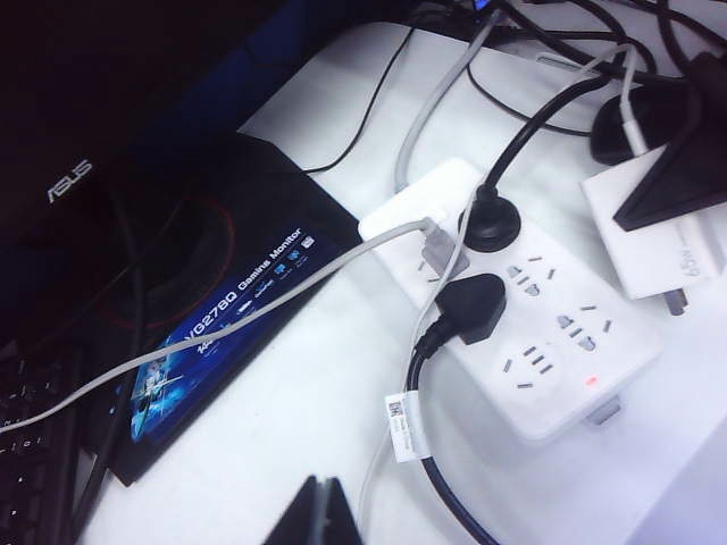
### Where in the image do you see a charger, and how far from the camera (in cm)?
(x=658, y=233), 24.7cm

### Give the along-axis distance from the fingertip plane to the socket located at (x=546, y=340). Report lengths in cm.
The socket located at (x=546, y=340) is 16.5cm ahead.

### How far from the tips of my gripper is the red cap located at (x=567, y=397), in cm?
I don't see any red cap in this image.

